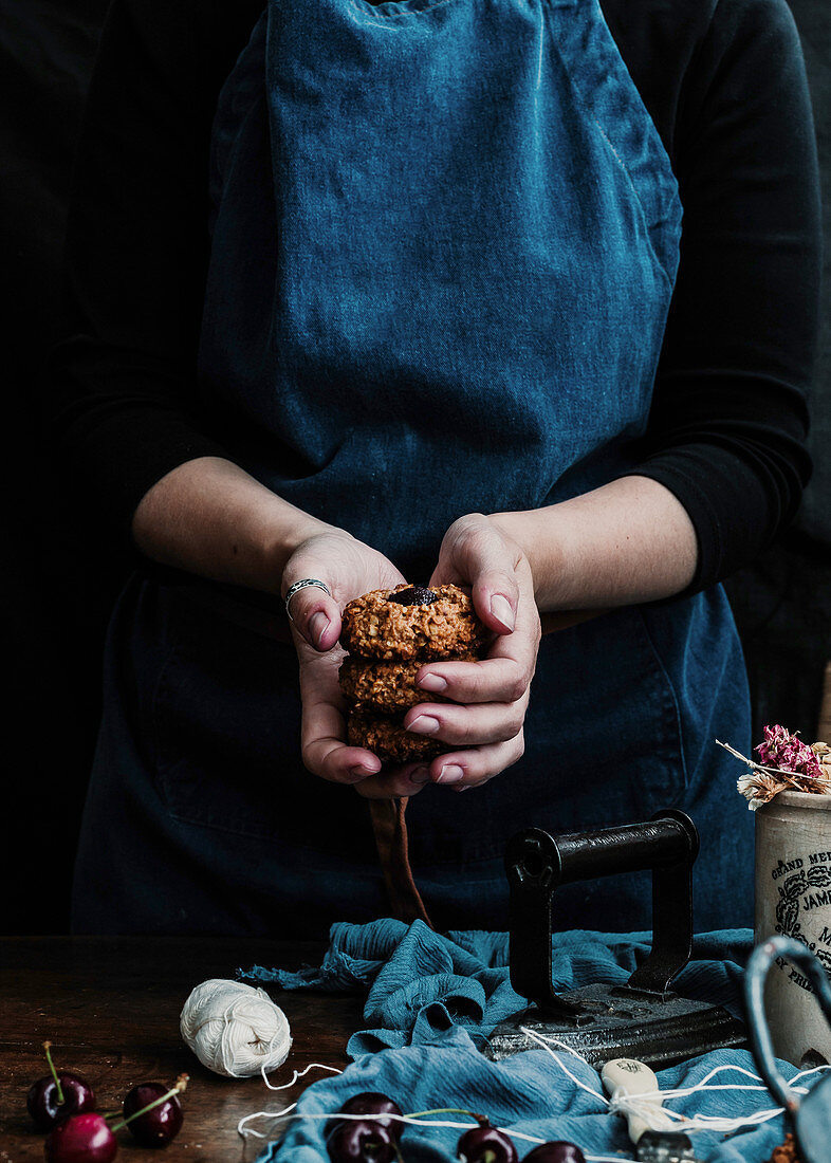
Q: Which has more distance from the camera: point (82,463) or the ball of white yarn?
A: Point (82,463).
Q: What depth would a depth sensor at the camera report for the antique flat iron at (647,988)?
A: 78.4 cm.
Q: At what distance from the camera does the oatmeal cookie at (412,624) appear?
A: 80.0 cm.
Q: Can you measure the oatmeal cookie at (412,624) to the ball of white yarn at (235,1028)?
A: 21.0 cm.
Q: Point (653,63): less than 47 cm from camera? Return a boolean.
A: False
Q: Does point (317,75) sit beyond the 200 cm mark from the camera? Return a boolean.
A: False
Q: Does point (738,191) sit beyond the 44 cm mark from the camera? Return a boolean.
A: True
